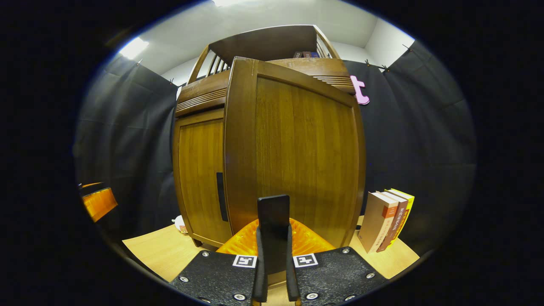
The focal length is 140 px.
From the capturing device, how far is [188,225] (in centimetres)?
38.7

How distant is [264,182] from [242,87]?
0.14 m

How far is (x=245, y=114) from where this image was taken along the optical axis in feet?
0.50

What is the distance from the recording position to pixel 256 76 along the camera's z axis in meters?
0.16

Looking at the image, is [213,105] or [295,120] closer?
[295,120]

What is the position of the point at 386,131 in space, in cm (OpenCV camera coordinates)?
(79.8, -19.6, 68.8)

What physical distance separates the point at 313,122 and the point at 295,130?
0.129 ft

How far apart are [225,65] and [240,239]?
3.547 ft

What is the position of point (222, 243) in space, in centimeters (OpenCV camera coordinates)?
(-17.9, 34.8, 35.6)

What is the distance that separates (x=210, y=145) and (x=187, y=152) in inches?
4.10

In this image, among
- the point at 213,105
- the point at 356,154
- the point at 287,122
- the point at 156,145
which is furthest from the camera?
the point at 156,145

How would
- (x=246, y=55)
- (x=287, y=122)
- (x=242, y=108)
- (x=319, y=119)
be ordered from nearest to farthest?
(x=242, y=108) < (x=287, y=122) < (x=319, y=119) < (x=246, y=55)

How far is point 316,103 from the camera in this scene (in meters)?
0.20

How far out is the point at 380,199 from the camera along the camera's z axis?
1.163ft

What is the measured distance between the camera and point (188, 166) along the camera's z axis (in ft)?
1.24

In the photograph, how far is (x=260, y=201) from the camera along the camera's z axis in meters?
0.12

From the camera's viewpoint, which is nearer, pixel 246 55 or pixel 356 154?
pixel 356 154

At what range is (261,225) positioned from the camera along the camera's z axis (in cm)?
11.7

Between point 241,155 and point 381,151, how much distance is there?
0.94 metres

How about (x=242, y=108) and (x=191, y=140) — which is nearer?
(x=242, y=108)

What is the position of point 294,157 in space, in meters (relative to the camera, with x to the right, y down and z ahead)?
(0.029, 0.002, 0.181)

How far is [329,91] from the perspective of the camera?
21.1 centimetres

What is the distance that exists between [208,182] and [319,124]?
1.125ft
